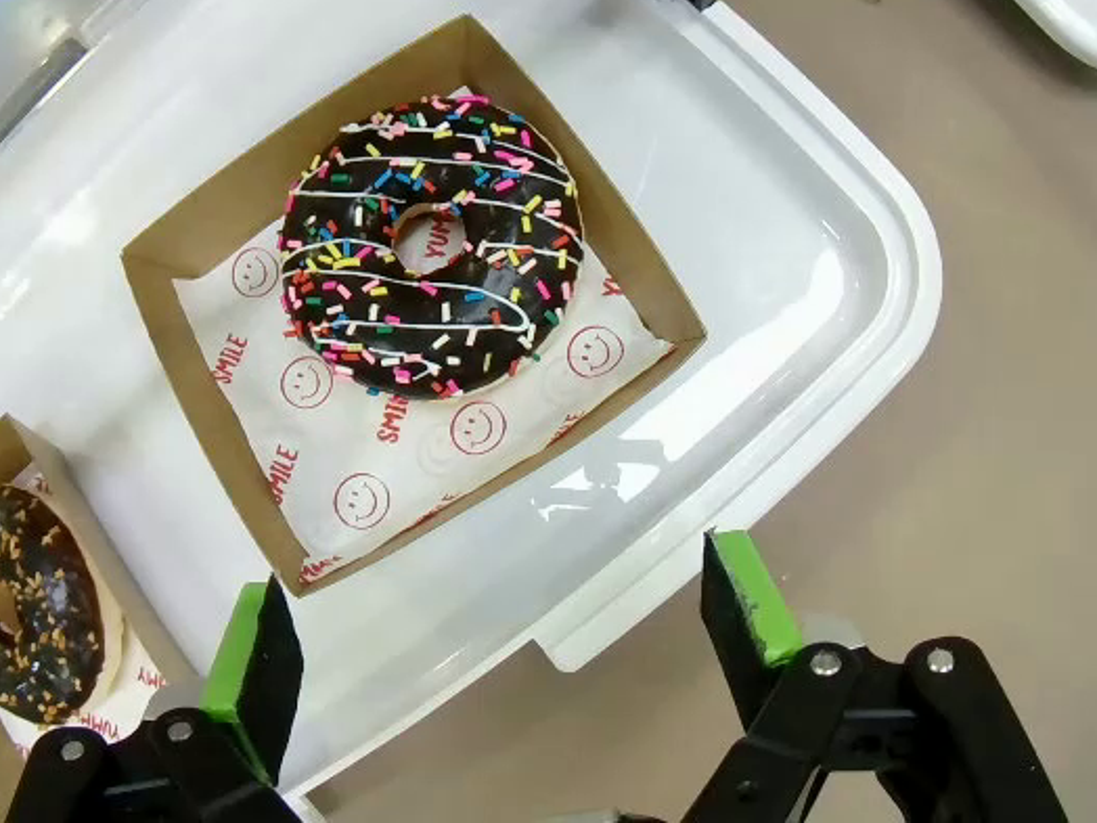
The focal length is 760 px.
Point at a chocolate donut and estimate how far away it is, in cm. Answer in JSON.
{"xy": [440, 331], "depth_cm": 20.9}
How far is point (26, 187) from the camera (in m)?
0.288
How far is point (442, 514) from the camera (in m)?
0.230
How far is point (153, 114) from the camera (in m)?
0.282
